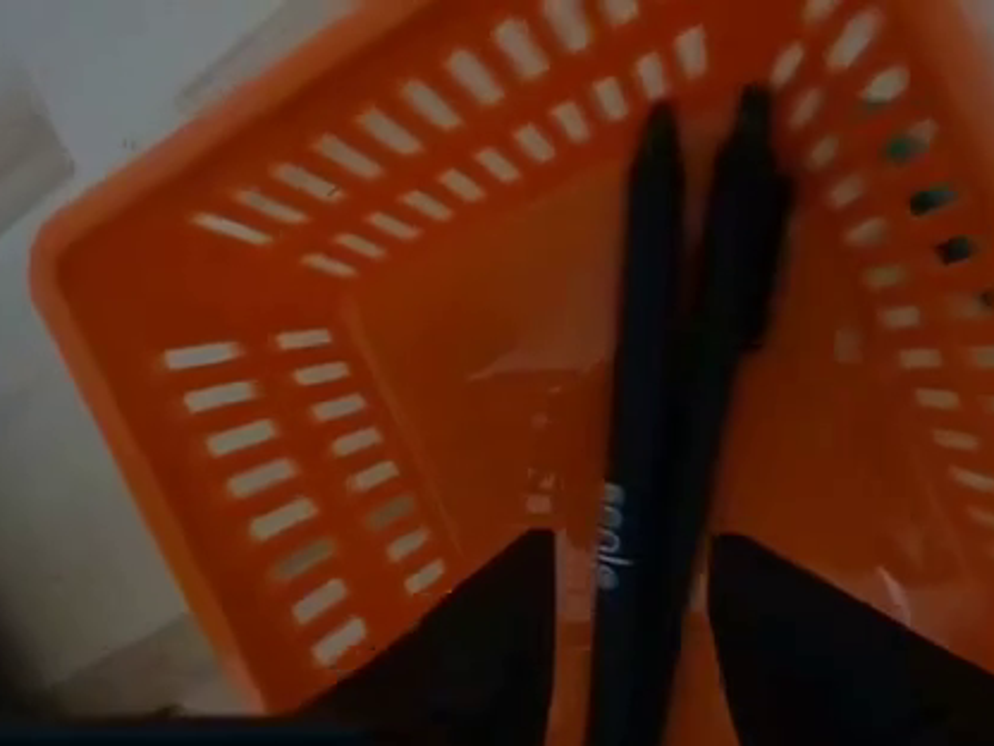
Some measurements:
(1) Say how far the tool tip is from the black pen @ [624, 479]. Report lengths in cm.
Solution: The distance separating the black pen @ [624, 479] from the fingertips is 2.8 centimeters.
